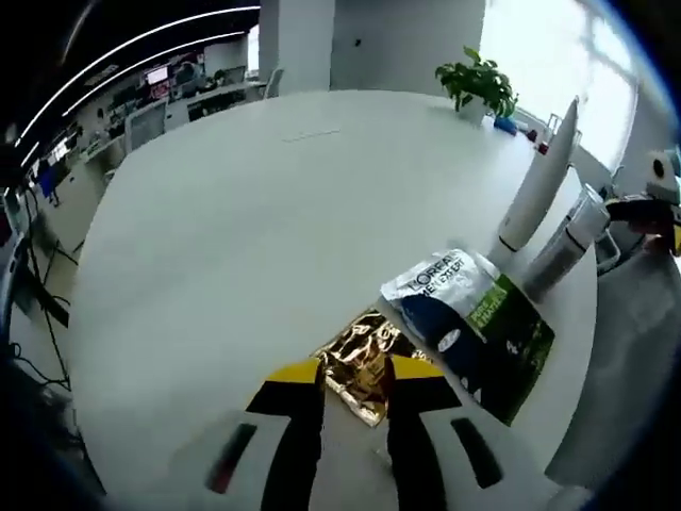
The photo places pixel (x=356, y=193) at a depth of 26.5 centimetres.
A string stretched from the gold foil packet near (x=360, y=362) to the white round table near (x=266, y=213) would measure 18.1 centimetres.
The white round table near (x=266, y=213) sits 23.5 centimetres from the camera.
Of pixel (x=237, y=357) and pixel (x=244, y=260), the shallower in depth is pixel (x=237, y=357).
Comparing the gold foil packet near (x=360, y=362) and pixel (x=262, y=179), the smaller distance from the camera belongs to the gold foil packet near (x=360, y=362).
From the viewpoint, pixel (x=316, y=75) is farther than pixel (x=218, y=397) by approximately 204.3 centimetres.
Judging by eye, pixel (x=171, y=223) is 22.4 centimetres from the camera.
